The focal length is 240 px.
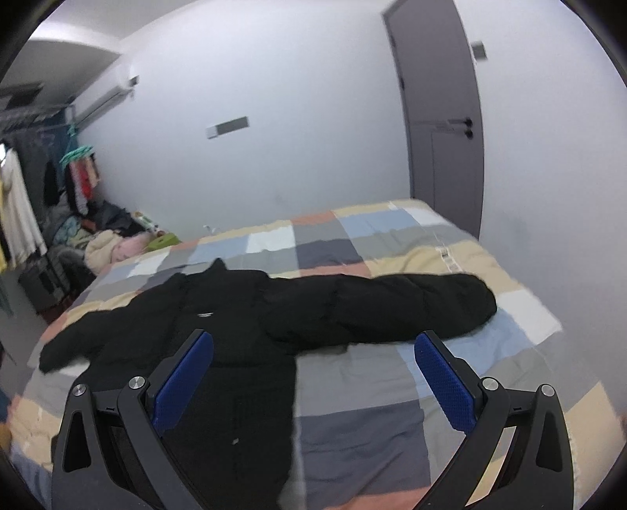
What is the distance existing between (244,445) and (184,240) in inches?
82.17

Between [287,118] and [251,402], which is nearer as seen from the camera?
[251,402]

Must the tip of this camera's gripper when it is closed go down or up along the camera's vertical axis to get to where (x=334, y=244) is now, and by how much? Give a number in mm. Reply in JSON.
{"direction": "up", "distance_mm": 90}

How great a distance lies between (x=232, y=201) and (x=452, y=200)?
5.446 feet

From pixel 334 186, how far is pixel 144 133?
1731 mm

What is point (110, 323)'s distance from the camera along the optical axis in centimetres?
49.8

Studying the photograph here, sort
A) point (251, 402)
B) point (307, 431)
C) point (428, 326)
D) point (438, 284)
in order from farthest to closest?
point (438, 284)
point (428, 326)
point (251, 402)
point (307, 431)

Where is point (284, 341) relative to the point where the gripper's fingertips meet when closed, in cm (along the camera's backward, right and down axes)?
(-28.2, -5.0, 10.6)

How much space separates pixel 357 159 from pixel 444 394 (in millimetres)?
1944

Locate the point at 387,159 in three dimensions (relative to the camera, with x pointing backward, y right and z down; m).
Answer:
(-1.792, 0.624, -0.840)

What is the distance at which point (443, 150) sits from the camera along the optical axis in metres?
1.259

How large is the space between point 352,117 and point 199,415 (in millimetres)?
1957

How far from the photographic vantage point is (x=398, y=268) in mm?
576

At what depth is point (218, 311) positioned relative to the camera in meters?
0.506

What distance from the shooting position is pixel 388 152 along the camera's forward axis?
1.763 metres

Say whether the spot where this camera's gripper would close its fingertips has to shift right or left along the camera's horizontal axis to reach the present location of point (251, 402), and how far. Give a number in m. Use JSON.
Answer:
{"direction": "left", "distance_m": 0.092}

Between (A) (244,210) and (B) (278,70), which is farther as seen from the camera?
(A) (244,210)

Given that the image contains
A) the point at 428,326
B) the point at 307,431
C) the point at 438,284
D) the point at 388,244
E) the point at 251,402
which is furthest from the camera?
the point at 388,244

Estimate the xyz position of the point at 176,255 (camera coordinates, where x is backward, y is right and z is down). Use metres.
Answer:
(-0.937, -0.592, -0.026)

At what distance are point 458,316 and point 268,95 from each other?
1847 mm

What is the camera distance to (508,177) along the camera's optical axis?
2.530 feet

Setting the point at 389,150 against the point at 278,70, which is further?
the point at 389,150

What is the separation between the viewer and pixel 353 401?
0.312 metres

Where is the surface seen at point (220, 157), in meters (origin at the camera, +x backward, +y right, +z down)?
(-1.687, -0.728, -0.824)

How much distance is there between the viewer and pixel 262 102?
4.946 ft

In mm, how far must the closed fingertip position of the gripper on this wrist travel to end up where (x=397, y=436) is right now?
263

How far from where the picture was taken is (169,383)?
0.068 metres
